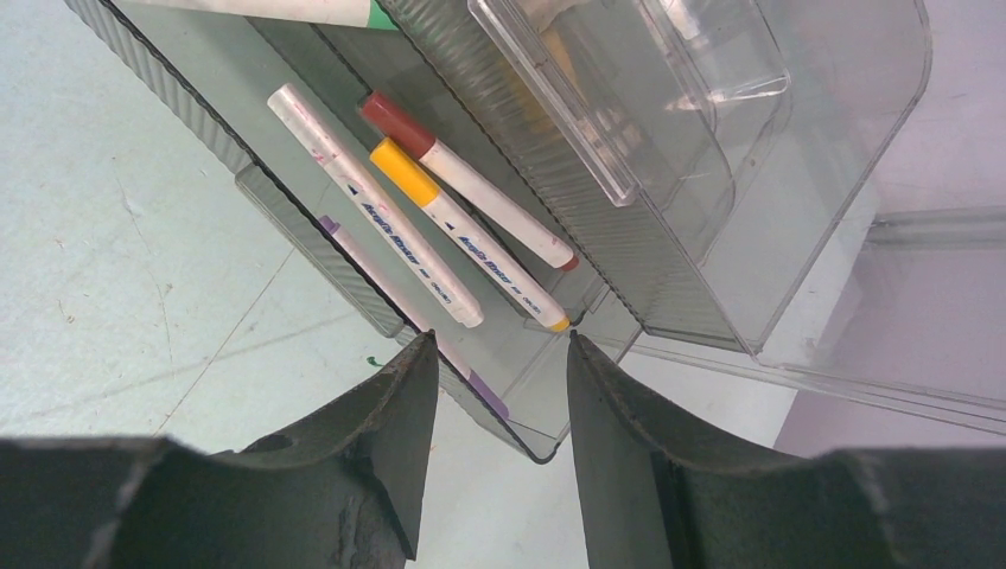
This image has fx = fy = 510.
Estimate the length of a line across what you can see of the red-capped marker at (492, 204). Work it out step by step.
Actual size: about 12.1 cm
Edge pixels: (365, 99), (571, 269)
Size in pixels = sqrt((571 - 365)^2 + (269 - 99)^2) = 267 px
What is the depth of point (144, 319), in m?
0.223
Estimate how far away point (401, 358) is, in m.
0.120
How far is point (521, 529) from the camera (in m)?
0.331
